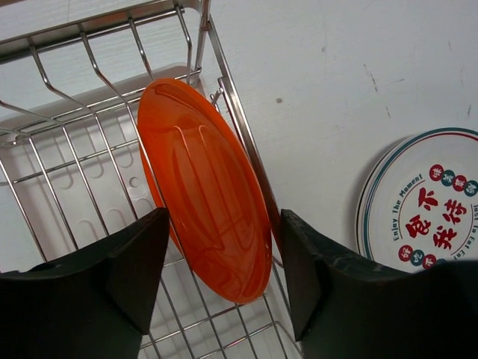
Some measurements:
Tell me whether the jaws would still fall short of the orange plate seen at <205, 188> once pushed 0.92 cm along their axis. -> yes
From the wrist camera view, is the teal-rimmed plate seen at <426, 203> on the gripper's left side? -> no
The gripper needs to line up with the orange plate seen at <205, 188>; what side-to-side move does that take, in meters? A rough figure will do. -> Estimate: 0.01 m left.
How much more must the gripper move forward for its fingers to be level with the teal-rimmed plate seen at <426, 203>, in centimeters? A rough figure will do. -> Around 10 cm forward.
